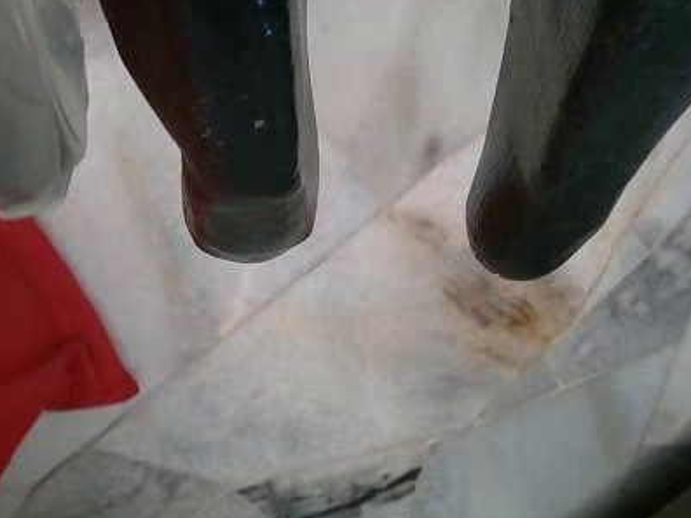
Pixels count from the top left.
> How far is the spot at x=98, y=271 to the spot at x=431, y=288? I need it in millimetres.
The segment joining the spot at x=98, y=271 and the spot at x=431, y=288 has a length of 310mm.
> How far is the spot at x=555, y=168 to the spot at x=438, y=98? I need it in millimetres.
The segment joining the spot at x=555, y=168 and the spot at x=438, y=98 has a length of 548mm.
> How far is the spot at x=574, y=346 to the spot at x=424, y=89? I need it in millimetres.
The segment joining the spot at x=574, y=346 and the spot at x=424, y=89 has a length of 343mm.
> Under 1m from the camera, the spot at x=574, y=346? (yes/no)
Yes
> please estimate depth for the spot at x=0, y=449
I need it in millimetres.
The estimated depth of the spot at x=0, y=449 from the camera is 495mm.
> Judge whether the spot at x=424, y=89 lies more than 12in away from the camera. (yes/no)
Yes
